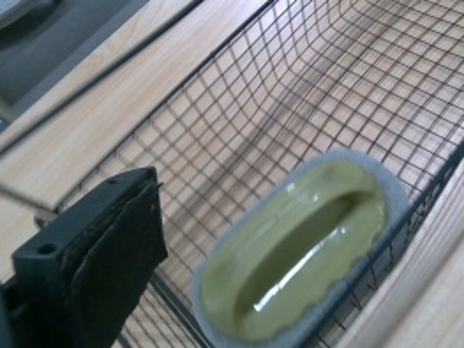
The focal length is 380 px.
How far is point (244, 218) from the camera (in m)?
0.214
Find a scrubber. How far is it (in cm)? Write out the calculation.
Position in the image: (293, 248)
Edge pixels: (216, 345), (371, 159)
Size in pixels = √((371 - 216)² + (345 - 159)²) = 242 px
Real size ≈ 13.3 cm
Depth = focal length × real size / size in pixels = 380 × 13.3 / 242 = 20.9 cm
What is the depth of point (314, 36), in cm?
31.7
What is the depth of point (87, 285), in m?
0.062
